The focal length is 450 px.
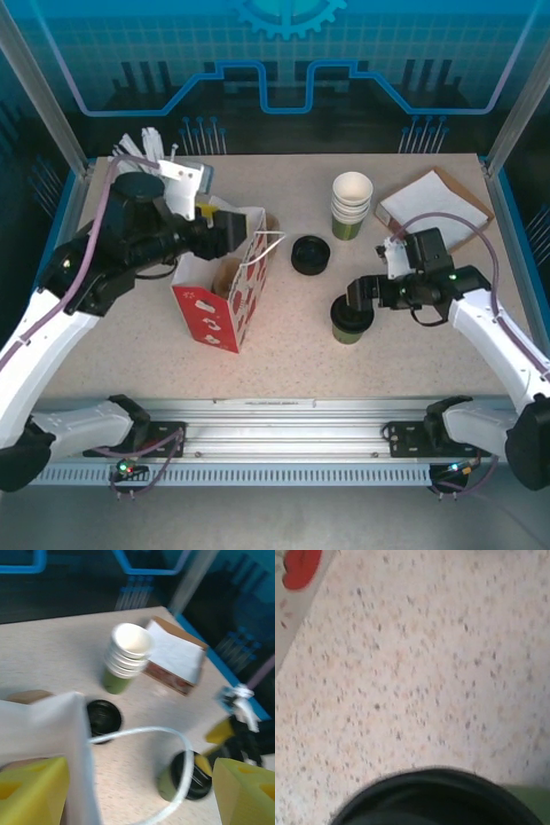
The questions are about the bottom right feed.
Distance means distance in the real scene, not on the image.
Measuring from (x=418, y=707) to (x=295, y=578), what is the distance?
4.51 inches

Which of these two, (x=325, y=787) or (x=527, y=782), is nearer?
(x=527, y=782)

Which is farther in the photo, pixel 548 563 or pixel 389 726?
pixel 389 726

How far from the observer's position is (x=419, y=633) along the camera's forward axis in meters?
0.272

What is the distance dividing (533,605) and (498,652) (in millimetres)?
30

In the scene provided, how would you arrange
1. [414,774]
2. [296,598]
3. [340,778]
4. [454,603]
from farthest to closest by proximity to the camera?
[296,598] > [340,778] > [454,603] > [414,774]

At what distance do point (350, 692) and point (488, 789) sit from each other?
18.7 cm

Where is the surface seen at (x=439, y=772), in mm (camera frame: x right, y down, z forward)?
(8, 24, 128)

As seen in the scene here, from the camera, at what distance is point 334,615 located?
0.311m

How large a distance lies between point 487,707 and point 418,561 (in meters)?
0.099

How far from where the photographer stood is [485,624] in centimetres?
24.8

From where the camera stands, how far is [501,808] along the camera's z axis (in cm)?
11.5

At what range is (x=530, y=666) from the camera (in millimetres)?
230

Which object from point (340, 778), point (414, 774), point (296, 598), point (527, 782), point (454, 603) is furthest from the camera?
point (296, 598)

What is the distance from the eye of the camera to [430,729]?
0.852 feet

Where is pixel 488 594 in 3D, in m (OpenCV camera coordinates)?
(0.042, -0.051, 0.250)

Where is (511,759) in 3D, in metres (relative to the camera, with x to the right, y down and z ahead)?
(0.051, 0.037, 0.230)

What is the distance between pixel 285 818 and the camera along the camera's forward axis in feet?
1.029

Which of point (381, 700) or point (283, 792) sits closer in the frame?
point (381, 700)

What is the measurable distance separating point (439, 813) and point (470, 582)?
16.9cm

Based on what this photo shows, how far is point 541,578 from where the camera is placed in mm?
233

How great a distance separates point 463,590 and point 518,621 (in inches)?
1.52

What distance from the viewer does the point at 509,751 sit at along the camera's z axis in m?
0.231
